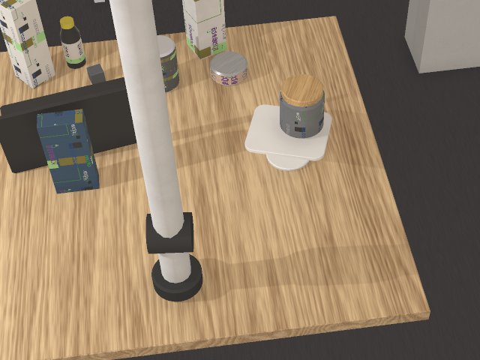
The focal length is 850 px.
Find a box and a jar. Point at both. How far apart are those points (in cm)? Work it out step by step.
Box: pixel (68, 151), depth ≈ 163.8 cm
Jar: pixel (301, 106), depth ≈ 163.1 cm
Difference in the image plane ≈ 45.4 cm
Depth difference = 163.8 - 163.1 = 0.7 cm
Total distance = sqrt(difference in the image plane^2 + depth difference^2) = sqrt(45.4^2 + 0.7^2) = 45.4 cm
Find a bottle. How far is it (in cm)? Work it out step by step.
Location: (72, 43)
Edge pixels: (65, 16), (78, 67)
Span in the image = sqrt((78 - 65)^2 + (67 - 16)^2) = 53 px
Real span ≈ 12.5 cm
Depth = focal length * real span / span in the image = 850 * 12.5 / 53 = 200.5 cm
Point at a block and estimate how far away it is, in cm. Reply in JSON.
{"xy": [96, 74], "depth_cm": 191.8}
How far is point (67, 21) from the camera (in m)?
1.899
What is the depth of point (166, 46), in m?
1.847
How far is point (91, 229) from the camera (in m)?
1.658
